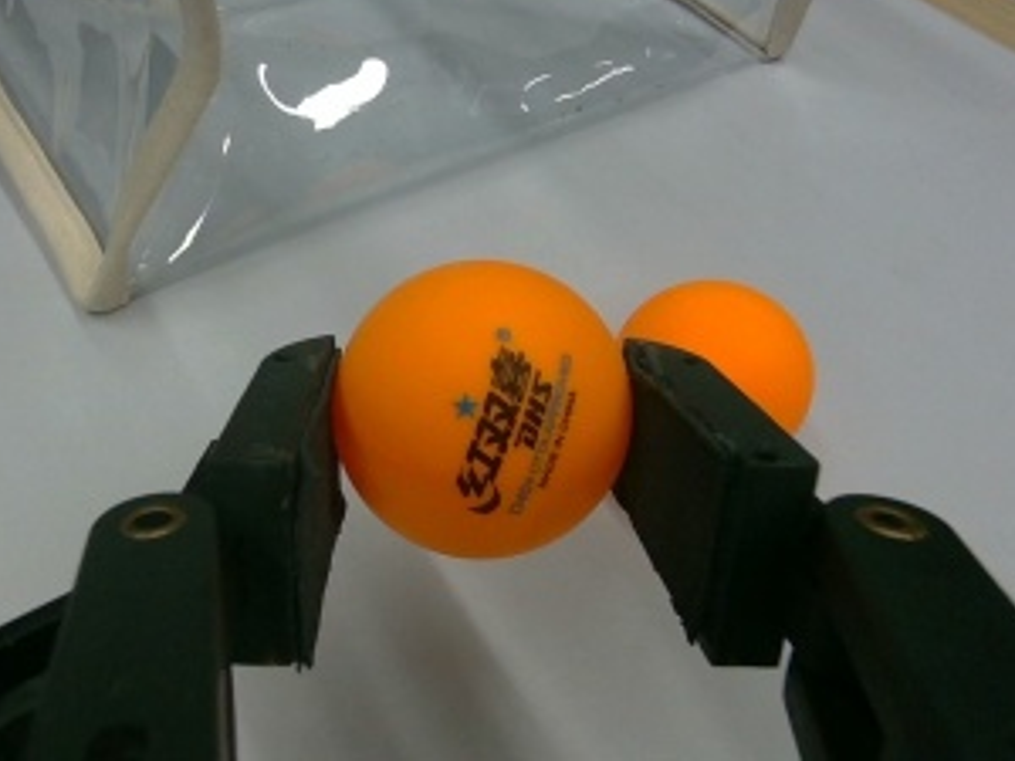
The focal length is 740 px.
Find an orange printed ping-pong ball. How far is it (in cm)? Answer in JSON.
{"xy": [482, 383], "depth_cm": 6.6}
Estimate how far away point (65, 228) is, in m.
0.182
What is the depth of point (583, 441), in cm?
7.1
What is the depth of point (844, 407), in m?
0.173
